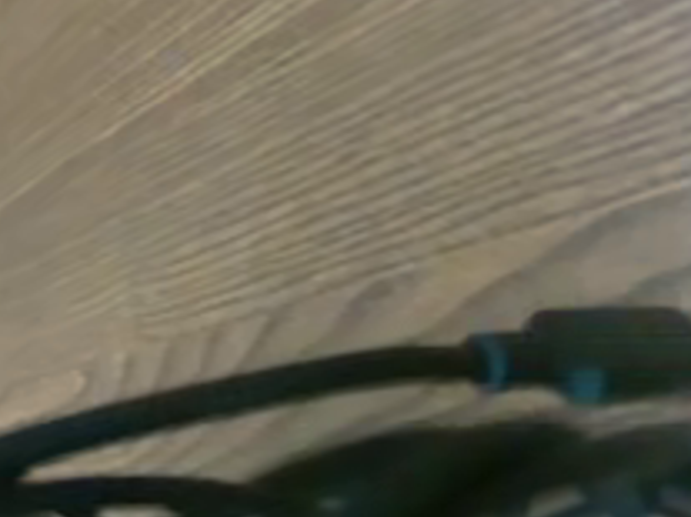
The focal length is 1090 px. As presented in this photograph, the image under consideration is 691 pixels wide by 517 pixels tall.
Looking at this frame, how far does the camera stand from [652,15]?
28.5 cm

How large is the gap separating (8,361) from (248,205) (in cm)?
20.4

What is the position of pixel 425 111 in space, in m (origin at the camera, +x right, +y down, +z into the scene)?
(0.022, -0.043, 0.334)

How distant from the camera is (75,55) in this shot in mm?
459

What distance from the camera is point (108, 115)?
1.460 feet

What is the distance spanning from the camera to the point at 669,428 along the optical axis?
0.953ft

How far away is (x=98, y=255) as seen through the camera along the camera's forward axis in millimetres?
461

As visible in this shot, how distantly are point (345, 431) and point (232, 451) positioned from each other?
60 mm

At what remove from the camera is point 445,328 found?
0.34m

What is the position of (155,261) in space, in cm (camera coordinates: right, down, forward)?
(-7.6, 0.1, 43.2)

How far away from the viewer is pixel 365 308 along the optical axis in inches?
14.09

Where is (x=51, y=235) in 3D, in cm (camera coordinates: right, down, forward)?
(-13.5, -1.1, 48.7)

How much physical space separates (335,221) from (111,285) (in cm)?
13.5

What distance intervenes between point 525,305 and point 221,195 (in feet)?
0.43

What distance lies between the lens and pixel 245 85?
0.39 metres

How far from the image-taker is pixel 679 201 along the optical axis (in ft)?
0.94
